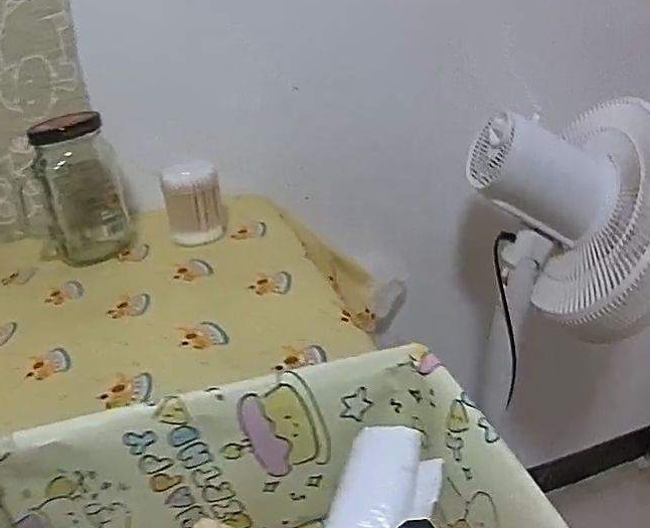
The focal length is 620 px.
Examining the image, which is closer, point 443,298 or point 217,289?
point 217,289

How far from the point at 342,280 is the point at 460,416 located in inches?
21.89

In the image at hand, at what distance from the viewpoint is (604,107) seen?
70.1 centimetres

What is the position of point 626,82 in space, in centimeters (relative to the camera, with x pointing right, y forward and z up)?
(45.9, 82.5, 27.9)

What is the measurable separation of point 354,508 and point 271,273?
34.6cm

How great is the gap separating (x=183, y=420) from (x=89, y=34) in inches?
20.44

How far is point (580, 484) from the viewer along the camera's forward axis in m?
1.234

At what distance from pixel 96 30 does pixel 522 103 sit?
1.756ft

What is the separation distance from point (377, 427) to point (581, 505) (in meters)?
1.178

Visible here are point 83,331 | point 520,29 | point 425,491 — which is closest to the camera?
point 425,491

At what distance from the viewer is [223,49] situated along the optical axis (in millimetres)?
648

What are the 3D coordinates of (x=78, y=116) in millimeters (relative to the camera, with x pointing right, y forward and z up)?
(-225, 547, 147)

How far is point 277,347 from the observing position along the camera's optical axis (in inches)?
16.83

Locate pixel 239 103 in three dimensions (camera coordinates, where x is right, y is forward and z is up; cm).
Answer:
(-8.9, 67.8, 18.1)

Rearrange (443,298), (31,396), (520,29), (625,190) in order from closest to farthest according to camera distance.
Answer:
(31,396)
(625,190)
(520,29)
(443,298)

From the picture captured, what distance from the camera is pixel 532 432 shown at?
43.65 inches

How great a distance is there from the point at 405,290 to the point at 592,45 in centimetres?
44.8

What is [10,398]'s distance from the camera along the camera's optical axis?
38.3 cm

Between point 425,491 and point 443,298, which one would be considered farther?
point 443,298

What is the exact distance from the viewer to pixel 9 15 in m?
0.558

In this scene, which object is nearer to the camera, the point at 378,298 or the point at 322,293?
the point at 322,293

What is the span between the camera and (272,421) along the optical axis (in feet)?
0.764

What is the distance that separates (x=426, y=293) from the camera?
862 mm
